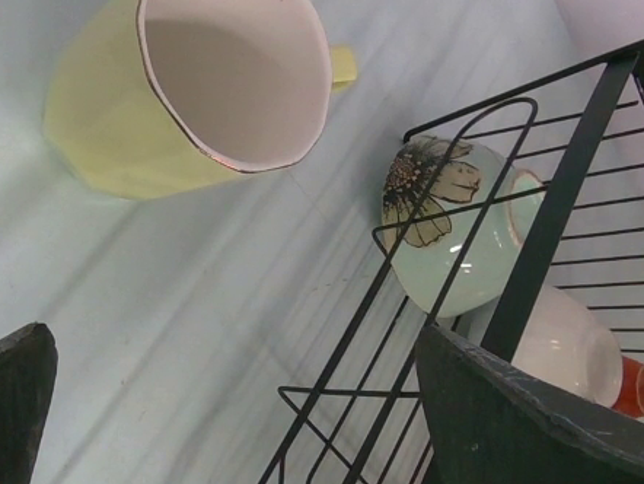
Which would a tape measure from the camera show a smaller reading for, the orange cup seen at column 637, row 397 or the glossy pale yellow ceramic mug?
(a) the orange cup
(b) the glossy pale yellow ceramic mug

(b)

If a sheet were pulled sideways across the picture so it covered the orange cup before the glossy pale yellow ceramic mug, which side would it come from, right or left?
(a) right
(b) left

(a)

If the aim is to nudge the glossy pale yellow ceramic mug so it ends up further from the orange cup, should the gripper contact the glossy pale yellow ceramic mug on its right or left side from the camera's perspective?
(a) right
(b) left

(a)

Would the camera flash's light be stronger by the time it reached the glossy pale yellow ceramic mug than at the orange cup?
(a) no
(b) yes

(b)

